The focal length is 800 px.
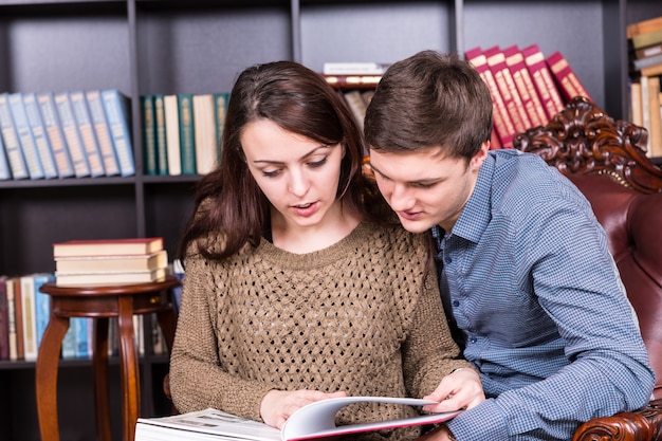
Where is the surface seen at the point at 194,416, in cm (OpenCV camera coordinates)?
(-22, 31, 127)

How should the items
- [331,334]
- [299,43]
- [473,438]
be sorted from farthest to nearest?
1. [299,43]
2. [331,334]
3. [473,438]

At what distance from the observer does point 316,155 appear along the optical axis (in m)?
1.36

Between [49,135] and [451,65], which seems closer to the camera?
[451,65]

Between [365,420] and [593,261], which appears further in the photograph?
[365,420]

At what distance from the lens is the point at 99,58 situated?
9.52 feet

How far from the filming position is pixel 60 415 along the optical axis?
117 inches

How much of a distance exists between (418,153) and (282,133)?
0.83ft

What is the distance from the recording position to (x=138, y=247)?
206cm

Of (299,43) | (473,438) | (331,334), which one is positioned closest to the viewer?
(473,438)

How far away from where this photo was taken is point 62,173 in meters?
2.60

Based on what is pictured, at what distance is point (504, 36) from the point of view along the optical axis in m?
2.86

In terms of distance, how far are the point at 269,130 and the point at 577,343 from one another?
23.4 inches

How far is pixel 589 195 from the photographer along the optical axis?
1702mm

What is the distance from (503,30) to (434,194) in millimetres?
1793

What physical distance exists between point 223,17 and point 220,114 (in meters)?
0.47

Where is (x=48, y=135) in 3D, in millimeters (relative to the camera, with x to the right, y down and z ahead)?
(-909, -272, 2582)

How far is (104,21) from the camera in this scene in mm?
2889

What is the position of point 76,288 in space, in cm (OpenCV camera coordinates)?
(-63, 17, 200)

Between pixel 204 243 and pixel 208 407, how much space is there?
31 cm

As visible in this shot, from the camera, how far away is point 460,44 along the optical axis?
2.52 m

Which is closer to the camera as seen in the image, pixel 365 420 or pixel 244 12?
pixel 365 420

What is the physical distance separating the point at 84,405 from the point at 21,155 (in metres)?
0.97
